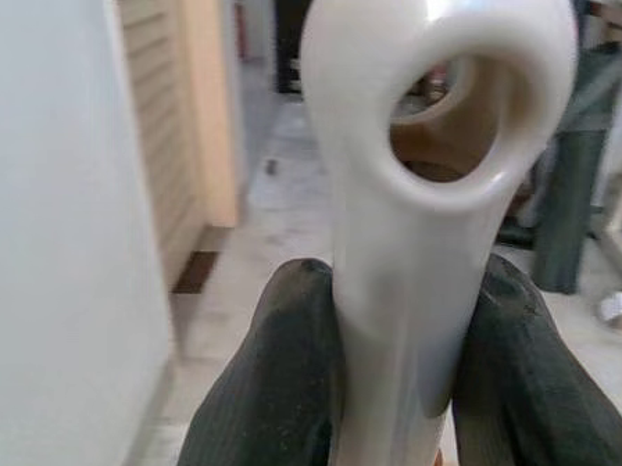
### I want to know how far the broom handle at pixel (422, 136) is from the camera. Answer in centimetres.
~7 centimetres

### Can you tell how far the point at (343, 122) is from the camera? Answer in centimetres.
~6 centimetres

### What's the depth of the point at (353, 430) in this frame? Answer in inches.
~4 inches

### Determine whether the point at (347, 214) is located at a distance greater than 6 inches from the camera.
nope

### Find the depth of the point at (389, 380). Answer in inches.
~3 inches

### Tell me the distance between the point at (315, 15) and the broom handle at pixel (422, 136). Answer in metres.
~0.02 metres

